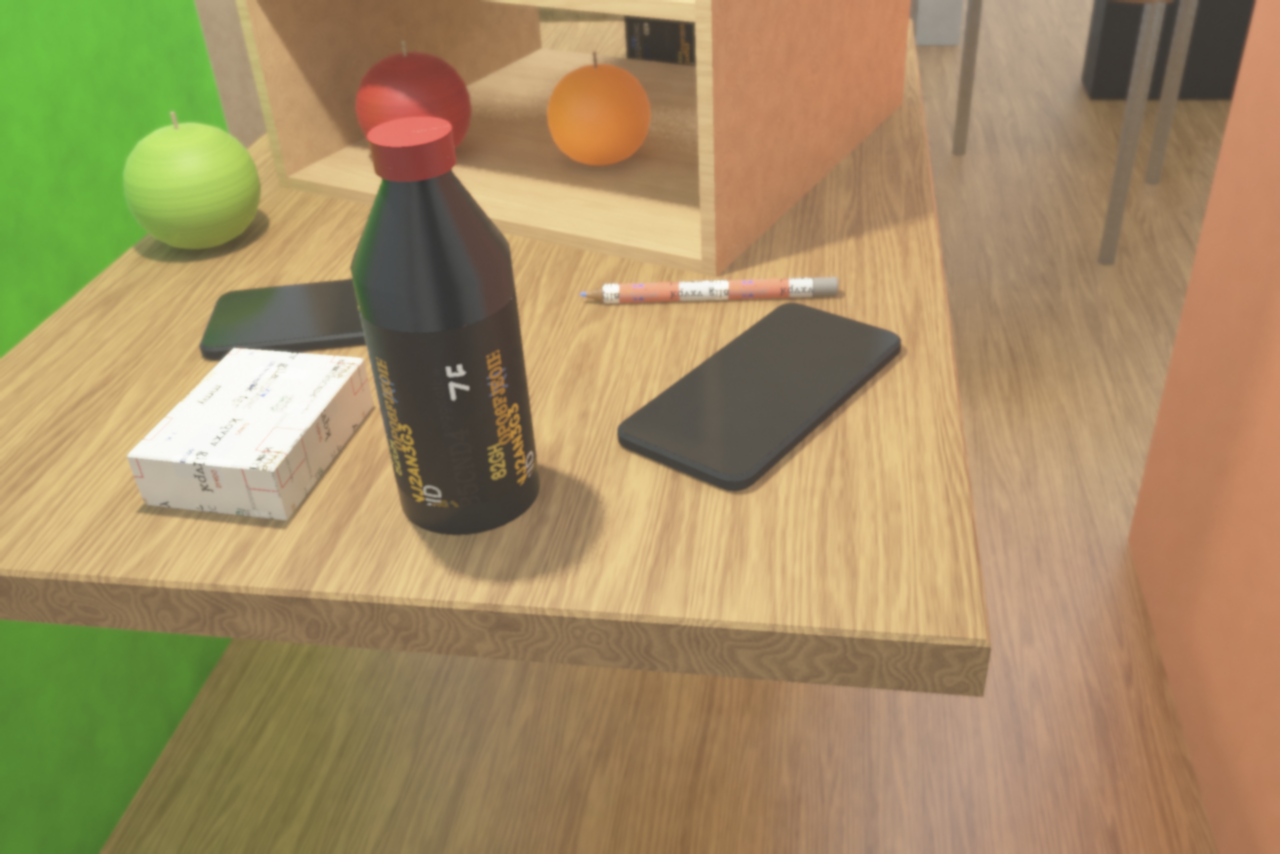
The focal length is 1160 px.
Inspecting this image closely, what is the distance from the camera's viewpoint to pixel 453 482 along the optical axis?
1.532 feet

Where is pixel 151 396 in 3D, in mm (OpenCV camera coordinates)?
(-248, -15, 588)

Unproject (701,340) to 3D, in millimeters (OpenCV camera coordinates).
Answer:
(32, -45, 605)

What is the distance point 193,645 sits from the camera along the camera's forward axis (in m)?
1.241

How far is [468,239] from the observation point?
0.424 metres

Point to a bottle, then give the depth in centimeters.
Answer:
[443, 338], 43.0 centimeters

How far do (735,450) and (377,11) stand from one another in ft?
1.677

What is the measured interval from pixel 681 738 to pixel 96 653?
0.564m

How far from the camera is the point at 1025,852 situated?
1.041 metres

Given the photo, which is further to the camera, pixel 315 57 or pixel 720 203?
pixel 315 57

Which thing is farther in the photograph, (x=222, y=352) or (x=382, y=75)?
(x=382, y=75)

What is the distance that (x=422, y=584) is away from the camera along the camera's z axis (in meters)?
0.458

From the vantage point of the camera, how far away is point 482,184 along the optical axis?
77.3 centimetres

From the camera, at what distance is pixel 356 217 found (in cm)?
76.2

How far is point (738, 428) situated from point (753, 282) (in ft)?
0.455

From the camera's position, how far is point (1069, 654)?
4.055 feet

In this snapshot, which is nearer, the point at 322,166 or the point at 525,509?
the point at 525,509

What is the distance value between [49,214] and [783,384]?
0.732 m

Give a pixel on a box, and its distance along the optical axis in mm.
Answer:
[253,434], 504 mm
